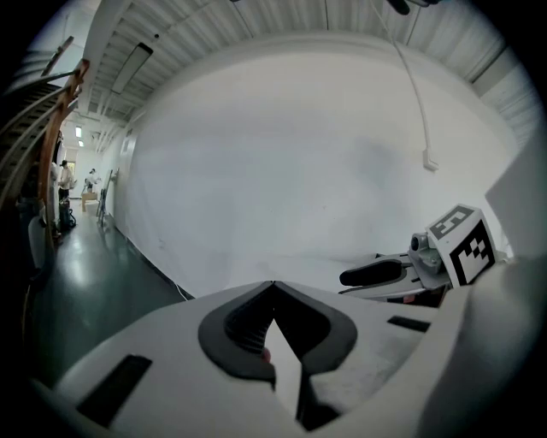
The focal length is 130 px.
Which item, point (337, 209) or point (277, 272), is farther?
point (277, 272)

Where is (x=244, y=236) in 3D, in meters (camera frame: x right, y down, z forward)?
(-0.149, 0.094, 0.667)

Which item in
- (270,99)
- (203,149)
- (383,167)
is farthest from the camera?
(203,149)

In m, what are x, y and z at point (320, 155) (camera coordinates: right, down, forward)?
(0.215, -0.292, 0.538)

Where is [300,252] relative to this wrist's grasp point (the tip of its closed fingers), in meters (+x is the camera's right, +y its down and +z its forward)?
(0.120, 0.107, 0.477)

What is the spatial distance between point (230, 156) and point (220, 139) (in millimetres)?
151

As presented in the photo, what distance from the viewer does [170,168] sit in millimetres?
847

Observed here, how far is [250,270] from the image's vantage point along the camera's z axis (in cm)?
67.0

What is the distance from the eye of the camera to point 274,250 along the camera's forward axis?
623 millimetres

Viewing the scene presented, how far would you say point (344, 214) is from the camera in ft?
1.718

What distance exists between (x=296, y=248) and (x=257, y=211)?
259mm

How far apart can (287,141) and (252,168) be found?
22.1cm

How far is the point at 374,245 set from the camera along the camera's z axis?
0.487 m

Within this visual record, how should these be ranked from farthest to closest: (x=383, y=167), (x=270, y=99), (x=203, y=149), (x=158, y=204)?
(x=158, y=204)
(x=203, y=149)
(x=270, y=99)
(x=383, y=167)

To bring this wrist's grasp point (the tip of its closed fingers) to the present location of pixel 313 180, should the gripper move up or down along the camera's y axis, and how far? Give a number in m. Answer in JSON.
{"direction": "up", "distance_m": 0.224}

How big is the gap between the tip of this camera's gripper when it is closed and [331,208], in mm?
505

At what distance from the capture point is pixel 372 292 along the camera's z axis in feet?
0.355

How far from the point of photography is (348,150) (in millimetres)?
500

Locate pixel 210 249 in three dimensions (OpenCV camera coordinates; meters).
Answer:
(-0.389, 0.191, 0.746)

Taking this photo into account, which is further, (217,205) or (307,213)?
(217,205)

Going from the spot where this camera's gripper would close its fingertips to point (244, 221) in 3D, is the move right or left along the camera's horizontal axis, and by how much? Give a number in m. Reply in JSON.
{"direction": "left", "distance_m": 0.156}

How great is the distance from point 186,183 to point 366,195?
1064mm

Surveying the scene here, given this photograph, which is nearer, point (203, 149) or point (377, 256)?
point (377, 256)

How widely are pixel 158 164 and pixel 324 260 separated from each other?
151.1 cm

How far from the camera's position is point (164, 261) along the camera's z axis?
94.0cm

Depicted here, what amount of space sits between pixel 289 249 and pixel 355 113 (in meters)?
0.761

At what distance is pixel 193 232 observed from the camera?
0.784 m
